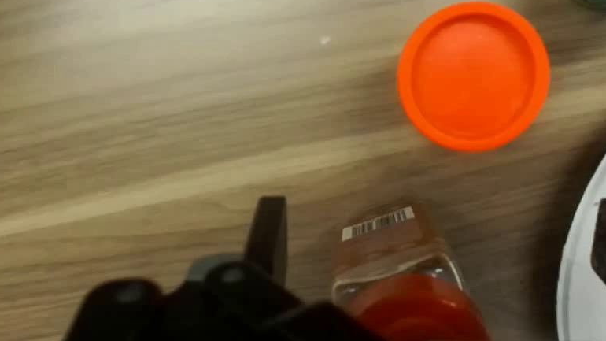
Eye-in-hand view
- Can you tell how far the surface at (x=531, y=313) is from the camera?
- Close to 261 mm.
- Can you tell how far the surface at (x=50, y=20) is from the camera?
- Close to 261 mm.
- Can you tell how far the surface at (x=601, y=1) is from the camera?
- Close to 208 mm.
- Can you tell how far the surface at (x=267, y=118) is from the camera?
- Close to 258 mm.
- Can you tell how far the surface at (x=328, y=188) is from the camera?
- Close to 261 mm.
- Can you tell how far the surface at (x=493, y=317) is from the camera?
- Close to 263 mm.
